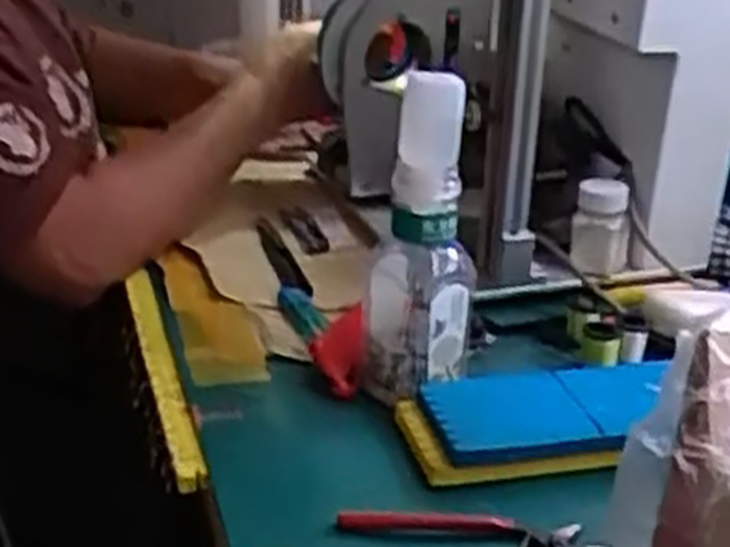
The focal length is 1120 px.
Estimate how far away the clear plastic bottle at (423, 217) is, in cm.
69.0
